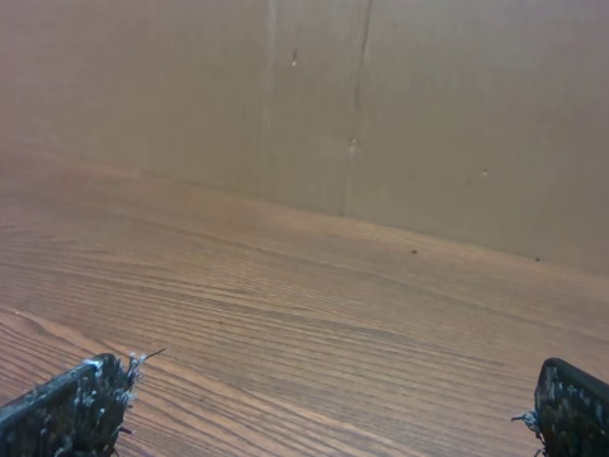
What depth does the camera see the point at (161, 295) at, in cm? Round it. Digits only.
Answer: 44
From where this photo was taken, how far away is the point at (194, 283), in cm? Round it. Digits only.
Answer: 46
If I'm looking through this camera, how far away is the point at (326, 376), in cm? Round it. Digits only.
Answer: 35
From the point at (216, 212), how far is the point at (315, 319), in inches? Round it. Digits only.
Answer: 11
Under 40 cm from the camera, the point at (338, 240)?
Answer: No
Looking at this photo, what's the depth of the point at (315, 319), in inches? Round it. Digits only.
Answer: 16
